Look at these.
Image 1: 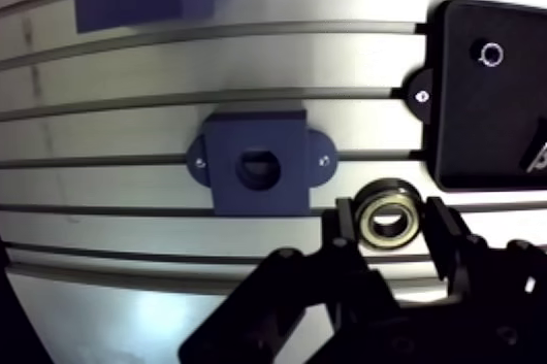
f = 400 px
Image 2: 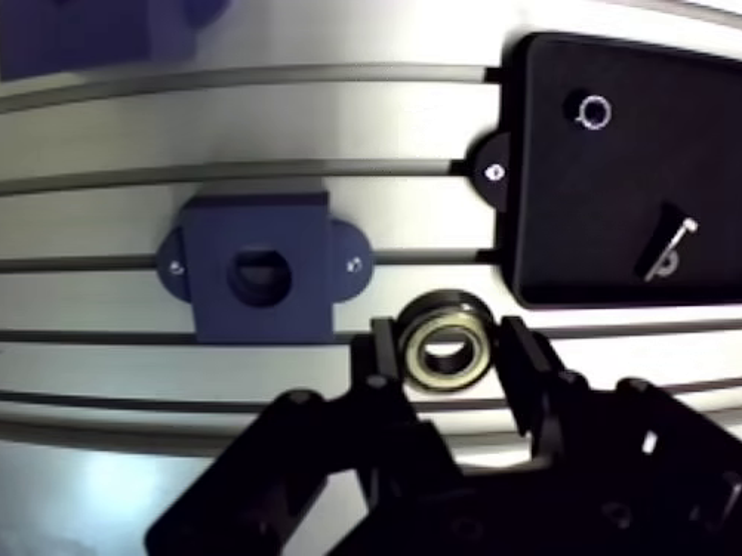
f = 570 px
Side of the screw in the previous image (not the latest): right.
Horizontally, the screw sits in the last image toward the right.
